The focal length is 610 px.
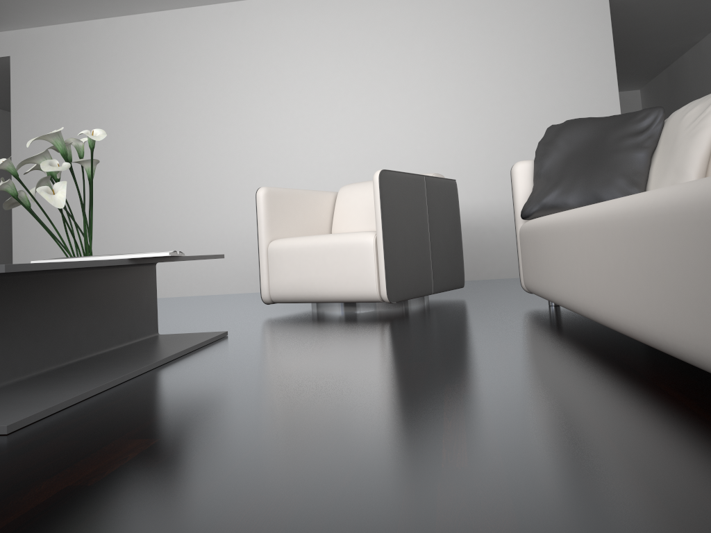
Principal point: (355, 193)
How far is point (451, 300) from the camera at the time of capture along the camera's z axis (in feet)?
10.5

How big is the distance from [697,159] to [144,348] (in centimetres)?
201

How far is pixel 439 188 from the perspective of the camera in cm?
328

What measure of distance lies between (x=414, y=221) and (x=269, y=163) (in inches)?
94.0

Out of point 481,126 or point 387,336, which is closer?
point 387,336

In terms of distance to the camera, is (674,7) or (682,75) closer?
(674,7)

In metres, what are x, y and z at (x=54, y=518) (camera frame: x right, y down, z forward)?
(-0.36, 0.39, 0.74)

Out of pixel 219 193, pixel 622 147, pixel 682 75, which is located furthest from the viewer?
pixel 682 75

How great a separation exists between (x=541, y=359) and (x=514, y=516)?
901mm

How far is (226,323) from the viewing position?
284 centimetres

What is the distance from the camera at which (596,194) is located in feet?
7.97

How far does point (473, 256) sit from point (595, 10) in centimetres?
216

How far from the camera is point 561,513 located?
666 mm

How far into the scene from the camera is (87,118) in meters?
5.41

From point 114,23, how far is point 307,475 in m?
5.41

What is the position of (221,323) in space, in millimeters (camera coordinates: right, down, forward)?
(-617, 603, 2820)

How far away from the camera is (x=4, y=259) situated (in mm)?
7258

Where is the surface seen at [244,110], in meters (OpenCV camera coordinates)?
(-0.94, -0.71, 5.19)

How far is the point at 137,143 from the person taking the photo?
5.32m

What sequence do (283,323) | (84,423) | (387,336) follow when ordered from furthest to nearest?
(283,323) → (387,336) → (84,423)

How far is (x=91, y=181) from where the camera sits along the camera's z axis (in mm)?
2185

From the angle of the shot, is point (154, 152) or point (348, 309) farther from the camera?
point (154, 152)

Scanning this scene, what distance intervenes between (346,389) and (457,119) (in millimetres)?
3821
